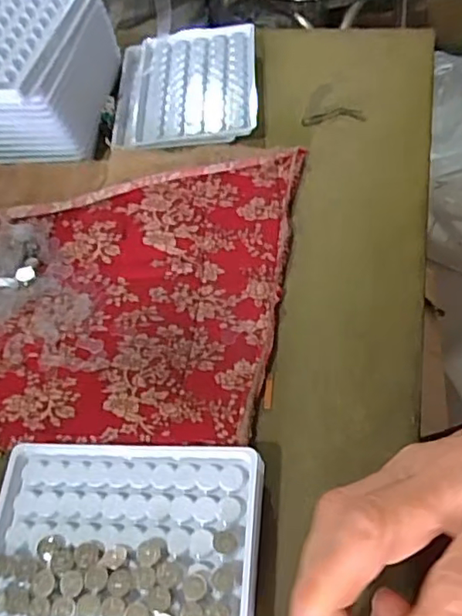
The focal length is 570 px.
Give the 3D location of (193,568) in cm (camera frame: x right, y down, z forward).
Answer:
(-1.7, 12.1, 24.8)

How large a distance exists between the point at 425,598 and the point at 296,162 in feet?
1.043

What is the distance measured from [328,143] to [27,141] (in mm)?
219

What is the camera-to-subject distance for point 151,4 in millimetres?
1576

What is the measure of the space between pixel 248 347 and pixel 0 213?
0.205 meters

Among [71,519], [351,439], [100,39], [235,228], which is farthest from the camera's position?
[100,39]

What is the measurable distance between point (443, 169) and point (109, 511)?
1.264 meters

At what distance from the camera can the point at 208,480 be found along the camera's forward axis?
0.896 feet

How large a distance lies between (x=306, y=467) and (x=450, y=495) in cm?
12.4

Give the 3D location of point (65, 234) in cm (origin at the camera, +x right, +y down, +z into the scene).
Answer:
(-11.1, -4.6, 39.7)

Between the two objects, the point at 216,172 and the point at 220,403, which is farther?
the point at 216,172

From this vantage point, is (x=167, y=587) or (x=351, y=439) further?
(x=351, y=439)

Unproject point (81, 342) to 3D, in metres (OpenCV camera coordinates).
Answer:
(-0.090, 0.023, 0.348)

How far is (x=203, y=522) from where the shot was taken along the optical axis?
0.261m

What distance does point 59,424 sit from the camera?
0.316 m

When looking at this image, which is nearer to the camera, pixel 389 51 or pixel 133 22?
pixel 389 51

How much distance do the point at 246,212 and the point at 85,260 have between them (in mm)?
111

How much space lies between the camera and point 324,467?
29.4 centimetres

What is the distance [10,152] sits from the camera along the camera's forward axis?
448 millimetres

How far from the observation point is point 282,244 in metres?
0.372

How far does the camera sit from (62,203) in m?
0.408

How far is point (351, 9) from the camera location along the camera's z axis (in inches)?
42.23

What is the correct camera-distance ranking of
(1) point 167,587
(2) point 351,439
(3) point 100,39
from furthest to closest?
(3) point 100,39, (2) point 351,439, (1) point 167,587
